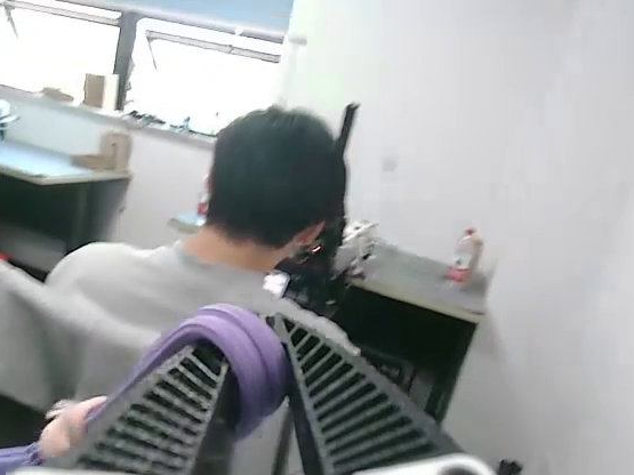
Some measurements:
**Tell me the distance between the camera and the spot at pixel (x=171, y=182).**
2.19 m

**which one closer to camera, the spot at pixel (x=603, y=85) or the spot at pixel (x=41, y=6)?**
The spot at pixel (x=603, y=85)

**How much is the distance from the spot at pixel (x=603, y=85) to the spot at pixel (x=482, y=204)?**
0.53 m

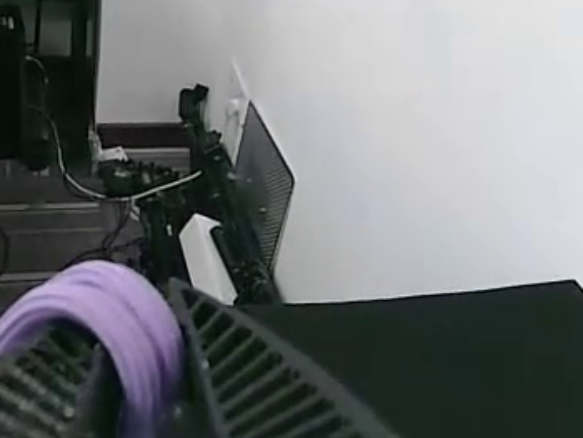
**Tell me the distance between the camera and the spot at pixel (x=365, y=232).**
1.05 m

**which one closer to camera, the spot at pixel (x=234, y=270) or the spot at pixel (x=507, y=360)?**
The spot at pixel (x=507, y=360)

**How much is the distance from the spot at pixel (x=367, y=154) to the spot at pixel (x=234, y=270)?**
0.45 m

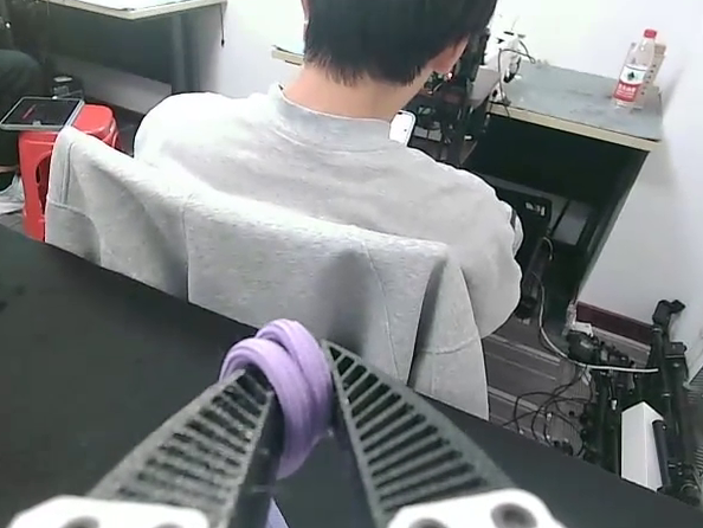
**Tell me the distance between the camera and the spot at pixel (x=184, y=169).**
0.58 m

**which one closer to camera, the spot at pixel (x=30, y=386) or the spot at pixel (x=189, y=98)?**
The spot at pixel (x=30, y=386)

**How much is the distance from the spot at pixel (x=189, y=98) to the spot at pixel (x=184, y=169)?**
0.10 m

